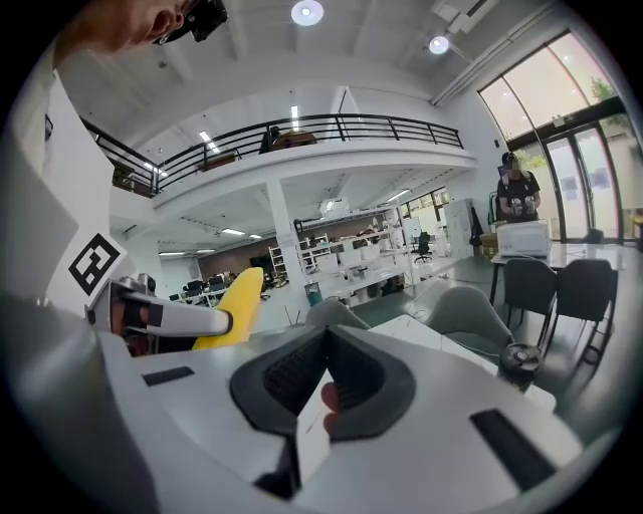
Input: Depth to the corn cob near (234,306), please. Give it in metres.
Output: Roughly 0.143m.
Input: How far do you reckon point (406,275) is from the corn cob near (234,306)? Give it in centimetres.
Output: 334.3cm
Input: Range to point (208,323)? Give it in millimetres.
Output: The depth is 105mm.
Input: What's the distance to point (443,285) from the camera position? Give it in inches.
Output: 90.1in from the camera.
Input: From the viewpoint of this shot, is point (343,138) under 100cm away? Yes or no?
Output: no
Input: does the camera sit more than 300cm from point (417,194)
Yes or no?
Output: yes
